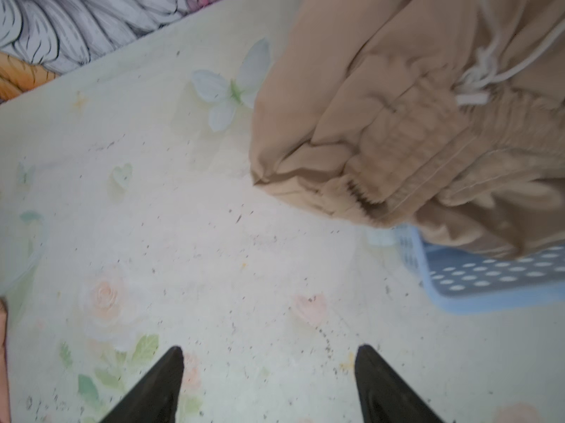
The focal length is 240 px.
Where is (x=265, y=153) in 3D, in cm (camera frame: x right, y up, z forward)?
(-1.6, 4.5, 20.3)

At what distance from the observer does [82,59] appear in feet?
1.147

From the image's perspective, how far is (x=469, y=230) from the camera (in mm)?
188

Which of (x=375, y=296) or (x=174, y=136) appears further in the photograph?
(x=174, y=136)

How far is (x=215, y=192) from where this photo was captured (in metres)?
0.287

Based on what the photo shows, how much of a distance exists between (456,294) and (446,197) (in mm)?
69

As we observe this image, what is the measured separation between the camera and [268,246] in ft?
0.881

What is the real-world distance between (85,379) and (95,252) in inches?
6.64

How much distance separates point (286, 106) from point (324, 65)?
0.035 metres

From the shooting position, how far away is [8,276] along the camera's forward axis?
35.7 cm

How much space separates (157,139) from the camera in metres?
0.311

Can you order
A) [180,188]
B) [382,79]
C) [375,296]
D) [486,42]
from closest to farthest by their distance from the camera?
1. [382,79]
2. [486,42]
3. [375,296]
4. [180,188]

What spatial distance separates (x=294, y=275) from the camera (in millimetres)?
260

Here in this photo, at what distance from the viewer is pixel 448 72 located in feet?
0.534

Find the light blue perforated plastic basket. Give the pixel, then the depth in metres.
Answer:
[506,286], 0.157 metres

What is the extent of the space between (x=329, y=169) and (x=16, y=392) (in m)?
0.566

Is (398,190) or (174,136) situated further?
(174,136)

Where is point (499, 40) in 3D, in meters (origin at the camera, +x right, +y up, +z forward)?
(0.154, 0.115, 0.184)

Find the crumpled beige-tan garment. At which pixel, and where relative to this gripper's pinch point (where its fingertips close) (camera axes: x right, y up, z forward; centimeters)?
(414, 128), offset (8.6, 10.2, 6.0)
